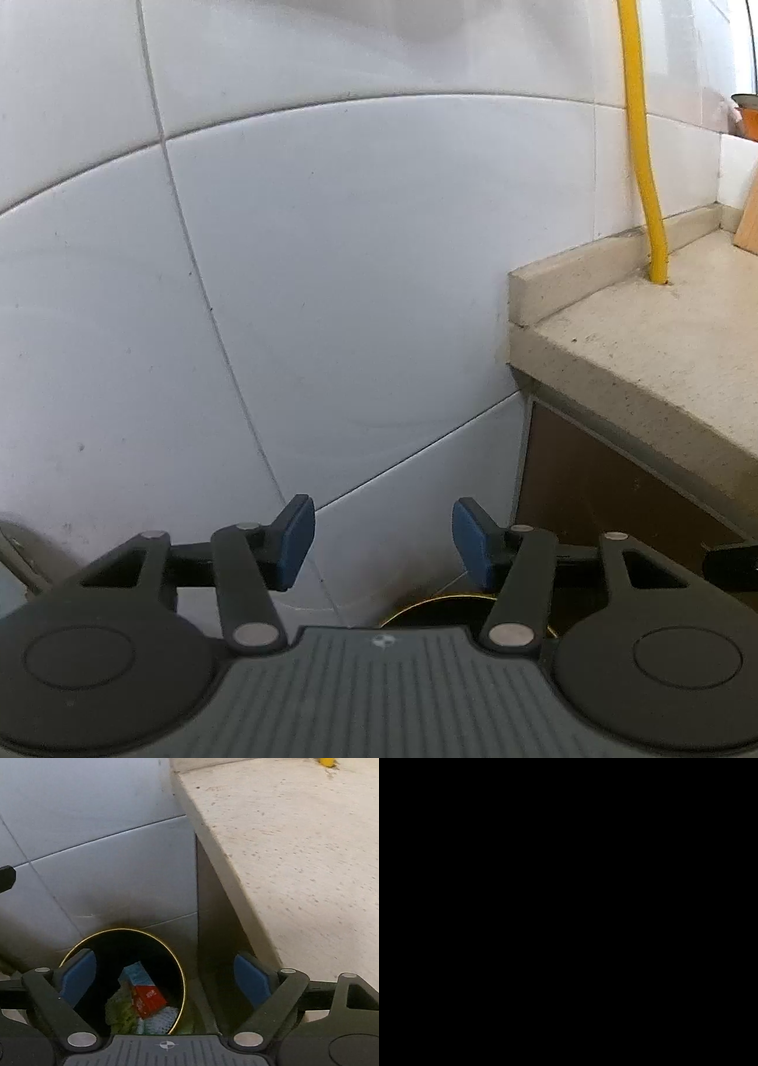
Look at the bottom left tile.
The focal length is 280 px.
[INFO] the round black bin at (x=130, y=976) vs the speckled stone tabletop at (x=319, y=862) farther: the round black bin
[INFO] point (x=54, y=959) camera depth: 524 millimetres
[INFO] point (x=272, y=866) range from camera: 200 millimetres
[INFO] point (x=303, y=782) distance from viewpoint: 255 millimetres
[INFO] lens-to-point (x=303, y=900) distance: 183 millimetres
